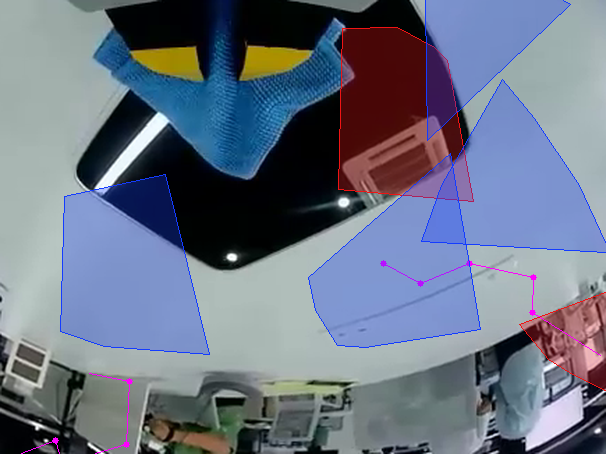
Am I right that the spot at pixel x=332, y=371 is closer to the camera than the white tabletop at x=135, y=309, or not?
No.

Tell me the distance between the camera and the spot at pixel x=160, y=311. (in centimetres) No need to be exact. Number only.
35

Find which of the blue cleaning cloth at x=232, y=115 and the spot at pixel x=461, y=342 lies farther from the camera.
spot at pixel x=461, y=342

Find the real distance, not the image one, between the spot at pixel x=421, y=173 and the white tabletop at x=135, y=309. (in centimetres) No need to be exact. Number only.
38

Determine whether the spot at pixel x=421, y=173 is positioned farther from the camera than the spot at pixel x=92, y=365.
No.

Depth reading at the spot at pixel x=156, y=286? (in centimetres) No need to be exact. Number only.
29

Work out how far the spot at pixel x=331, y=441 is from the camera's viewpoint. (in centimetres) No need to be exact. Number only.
366

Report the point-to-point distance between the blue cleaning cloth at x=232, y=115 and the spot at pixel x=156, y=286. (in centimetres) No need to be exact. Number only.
24

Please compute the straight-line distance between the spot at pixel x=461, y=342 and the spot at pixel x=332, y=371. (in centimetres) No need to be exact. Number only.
32

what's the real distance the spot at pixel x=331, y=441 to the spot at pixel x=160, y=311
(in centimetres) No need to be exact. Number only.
464

